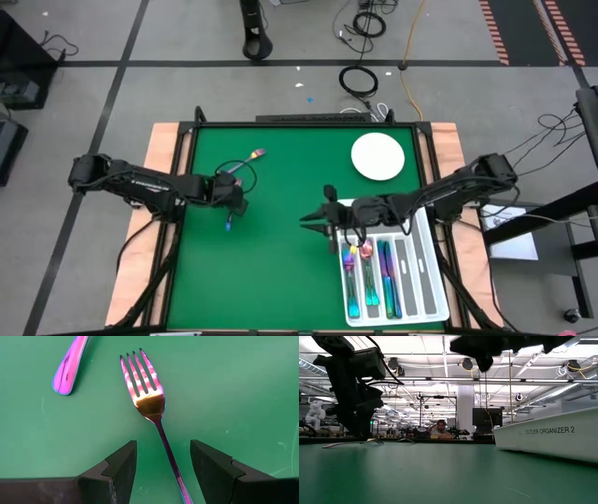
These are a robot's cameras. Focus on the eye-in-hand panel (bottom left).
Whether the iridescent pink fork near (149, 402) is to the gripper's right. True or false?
false
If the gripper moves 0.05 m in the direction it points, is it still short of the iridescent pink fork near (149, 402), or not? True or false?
false
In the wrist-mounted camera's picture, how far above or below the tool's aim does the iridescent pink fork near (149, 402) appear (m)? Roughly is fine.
0.03 m up
